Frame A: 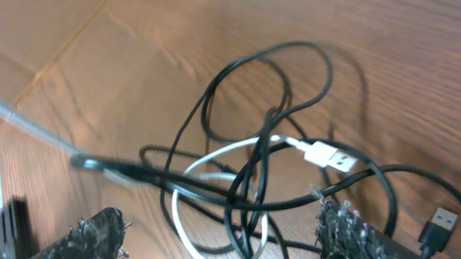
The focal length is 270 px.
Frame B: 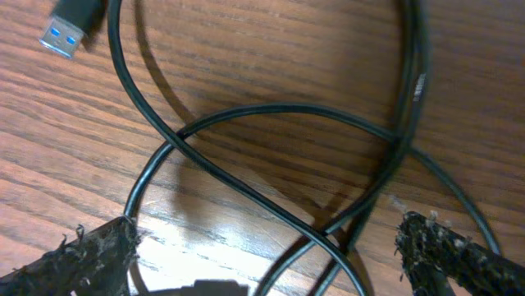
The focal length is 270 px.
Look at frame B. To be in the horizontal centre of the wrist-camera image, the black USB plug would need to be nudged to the right.
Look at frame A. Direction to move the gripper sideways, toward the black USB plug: right.
